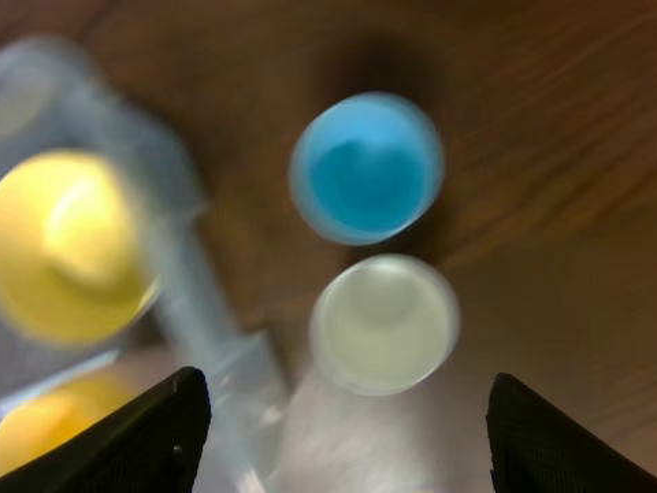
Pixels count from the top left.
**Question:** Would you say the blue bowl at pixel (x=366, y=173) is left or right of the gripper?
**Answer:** right

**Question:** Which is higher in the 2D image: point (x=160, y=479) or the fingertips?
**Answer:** the fingertips

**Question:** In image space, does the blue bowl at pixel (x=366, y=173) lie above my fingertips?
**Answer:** yes

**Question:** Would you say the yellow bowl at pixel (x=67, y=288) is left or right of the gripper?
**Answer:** left

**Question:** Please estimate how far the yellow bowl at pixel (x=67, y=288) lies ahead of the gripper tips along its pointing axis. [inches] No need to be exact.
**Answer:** around 8 in

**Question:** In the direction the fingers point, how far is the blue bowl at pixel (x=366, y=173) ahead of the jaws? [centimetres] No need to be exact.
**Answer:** around 20 cm

